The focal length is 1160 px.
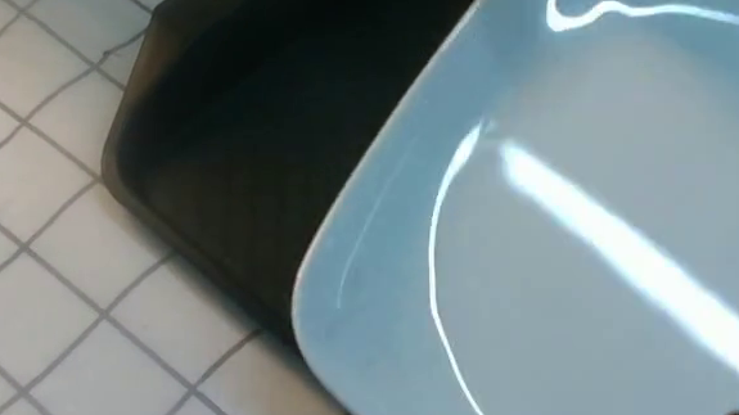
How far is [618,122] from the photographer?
455 mm

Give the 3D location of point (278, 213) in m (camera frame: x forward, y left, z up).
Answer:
(0.459, 0.036, -0.003)

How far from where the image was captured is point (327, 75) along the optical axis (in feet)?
1.632

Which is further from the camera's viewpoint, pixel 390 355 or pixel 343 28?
pixel 343 28

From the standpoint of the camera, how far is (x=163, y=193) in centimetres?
46.6

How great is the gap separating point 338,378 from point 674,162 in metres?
0.155

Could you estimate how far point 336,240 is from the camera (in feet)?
1.401

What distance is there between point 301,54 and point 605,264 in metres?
0.164

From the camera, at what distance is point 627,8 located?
0.470 metres

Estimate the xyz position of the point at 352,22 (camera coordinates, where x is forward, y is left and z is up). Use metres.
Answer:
(0.513, 0.007, 0.082)

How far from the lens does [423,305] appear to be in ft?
1.393

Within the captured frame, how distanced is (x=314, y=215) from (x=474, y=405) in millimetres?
102

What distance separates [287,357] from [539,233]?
0.105 metres

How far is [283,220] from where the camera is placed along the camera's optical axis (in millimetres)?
457

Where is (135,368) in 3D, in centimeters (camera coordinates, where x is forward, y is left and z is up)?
(42.9, 8.6, -5.9)

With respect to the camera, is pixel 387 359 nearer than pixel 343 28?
Yes

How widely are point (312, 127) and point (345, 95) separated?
0.070ft

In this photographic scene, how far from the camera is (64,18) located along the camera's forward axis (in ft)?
1.724

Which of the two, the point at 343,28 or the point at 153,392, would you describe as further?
the point at 343,28

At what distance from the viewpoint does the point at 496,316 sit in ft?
1.384

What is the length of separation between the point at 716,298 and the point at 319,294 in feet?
0.472
